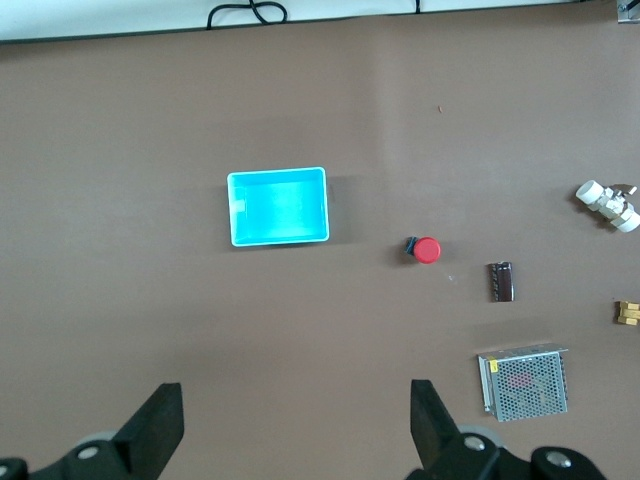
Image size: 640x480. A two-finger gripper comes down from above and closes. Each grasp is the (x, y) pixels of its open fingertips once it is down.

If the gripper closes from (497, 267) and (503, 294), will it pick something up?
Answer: No

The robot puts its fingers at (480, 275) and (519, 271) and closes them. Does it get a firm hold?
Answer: Yes

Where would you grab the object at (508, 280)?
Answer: [[487, 281], [514, 280]]

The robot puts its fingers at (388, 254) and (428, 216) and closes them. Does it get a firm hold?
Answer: No

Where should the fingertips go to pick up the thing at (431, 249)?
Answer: [[419, 269], [426, 230]]

